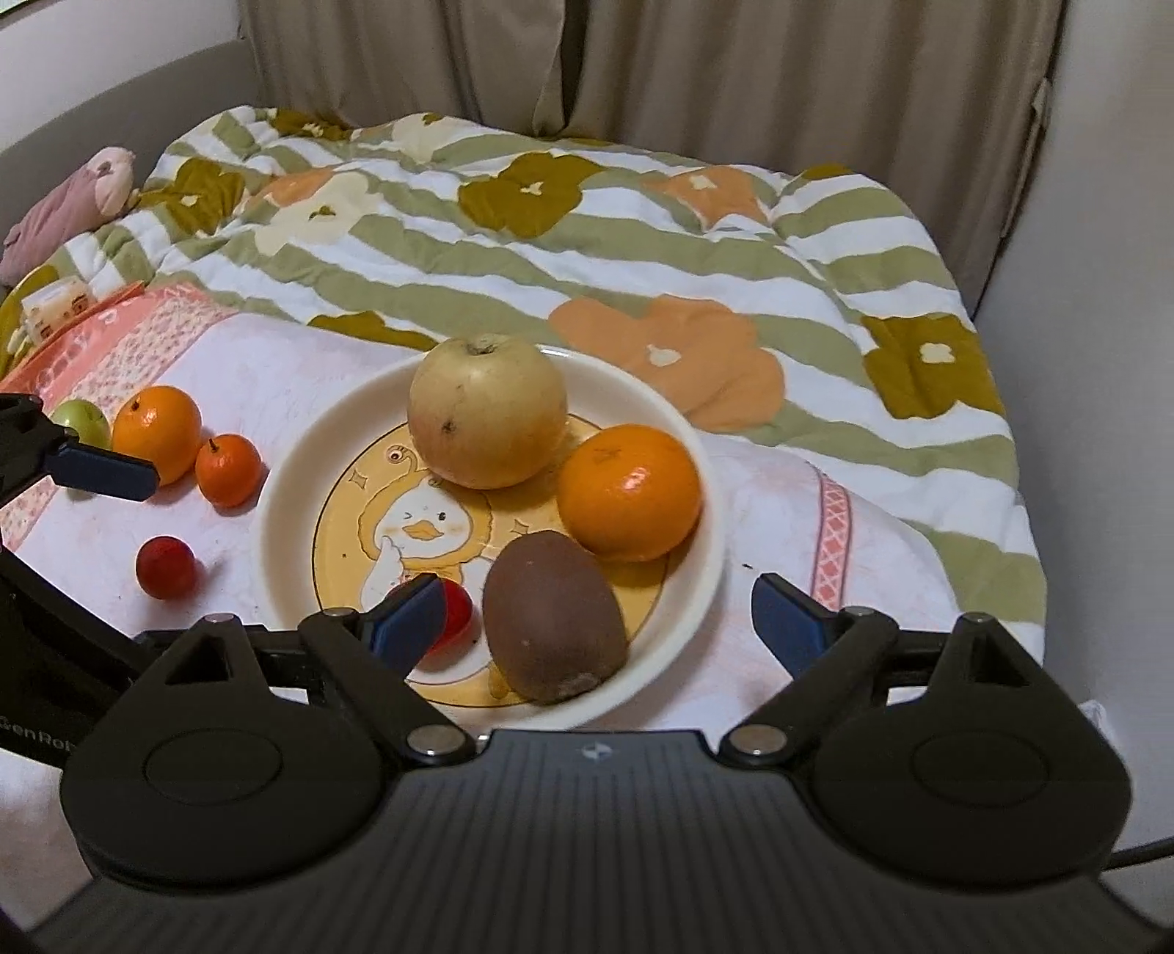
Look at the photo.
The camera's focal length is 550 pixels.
**Planning a pinch grasp on the kiwi: how wide is it?**
0.048 meters.

**which is nearer, the plate or the quilt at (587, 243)**
The plate.

**If you measured straight from the quilt to the kiwi at (555, 616) with a ruler, what would you get?**
0.671 meters.

**Give me the depth of the kiwi.**
0.175 meters.

